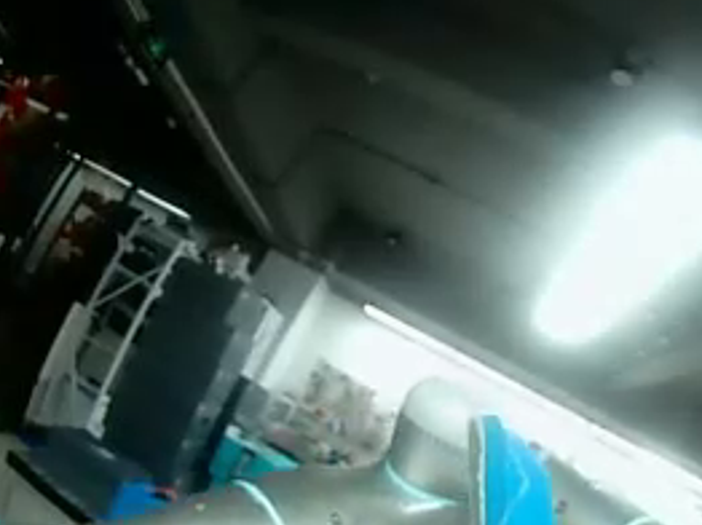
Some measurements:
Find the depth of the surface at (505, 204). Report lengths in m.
4.132 m
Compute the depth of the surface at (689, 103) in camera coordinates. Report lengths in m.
2.228 m
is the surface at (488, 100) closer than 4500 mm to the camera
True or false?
true
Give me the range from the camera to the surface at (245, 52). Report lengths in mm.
3929 mm
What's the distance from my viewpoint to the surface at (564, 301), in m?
3.271 m
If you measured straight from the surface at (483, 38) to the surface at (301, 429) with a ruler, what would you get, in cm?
460.7 cm
